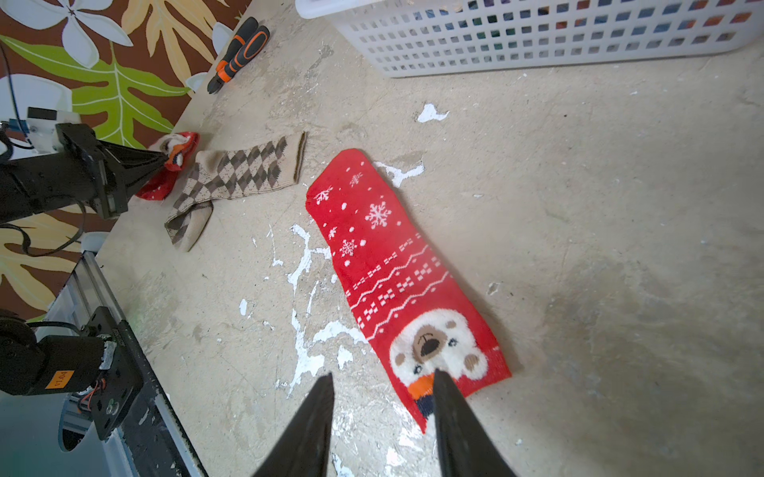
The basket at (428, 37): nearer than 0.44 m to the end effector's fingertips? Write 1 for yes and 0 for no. 1
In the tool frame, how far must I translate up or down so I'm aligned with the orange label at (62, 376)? down by 0.189 m
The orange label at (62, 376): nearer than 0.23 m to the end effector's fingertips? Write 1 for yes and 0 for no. 0
